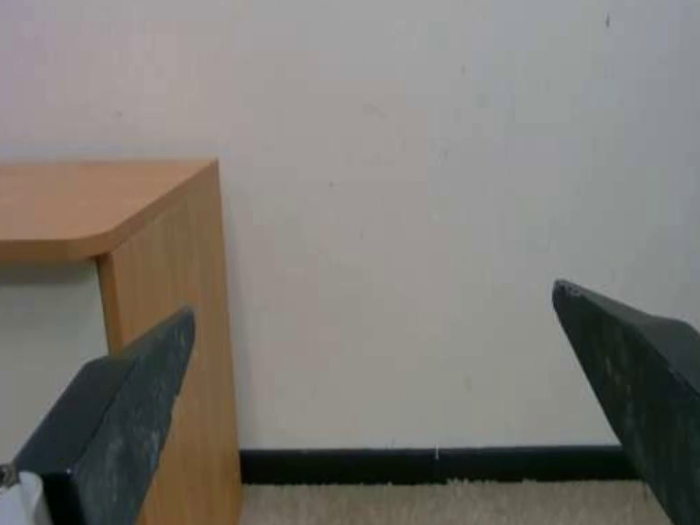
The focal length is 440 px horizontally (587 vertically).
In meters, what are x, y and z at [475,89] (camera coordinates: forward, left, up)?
(0.646, -0.182, 0.188)

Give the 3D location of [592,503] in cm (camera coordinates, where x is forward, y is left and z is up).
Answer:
(77.5, -42.2, -31.6)

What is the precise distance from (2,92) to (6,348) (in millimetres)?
425

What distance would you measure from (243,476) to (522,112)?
64.6cm

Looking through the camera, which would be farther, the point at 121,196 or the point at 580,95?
the point at 580,95

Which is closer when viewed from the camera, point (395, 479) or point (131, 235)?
point (131, 235)

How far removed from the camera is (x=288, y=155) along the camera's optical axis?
66.0 centimetres

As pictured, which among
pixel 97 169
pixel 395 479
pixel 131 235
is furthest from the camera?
pixel 395 479

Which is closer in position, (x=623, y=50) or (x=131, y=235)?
(x=131, y=235)

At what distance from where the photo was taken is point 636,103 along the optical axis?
0.655 metres

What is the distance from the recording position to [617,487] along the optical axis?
2.648ft

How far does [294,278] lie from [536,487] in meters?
0.522

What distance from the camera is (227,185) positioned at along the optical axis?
668mm

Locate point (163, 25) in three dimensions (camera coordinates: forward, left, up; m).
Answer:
(0.612, 0.261, 0.248)

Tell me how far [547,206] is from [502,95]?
0.149 metres

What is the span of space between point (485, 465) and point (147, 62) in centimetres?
74.3

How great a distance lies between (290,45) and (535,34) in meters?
0.346

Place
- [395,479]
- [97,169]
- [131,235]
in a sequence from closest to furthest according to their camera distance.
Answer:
[131,235] < [97,169] < [395,479]

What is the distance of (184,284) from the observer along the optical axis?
487 mm

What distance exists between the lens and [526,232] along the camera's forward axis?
70.0 centimetres

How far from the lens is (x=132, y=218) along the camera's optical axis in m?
0.369

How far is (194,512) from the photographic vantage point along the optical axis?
0.510 metres

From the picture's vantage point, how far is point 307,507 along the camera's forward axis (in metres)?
0.754
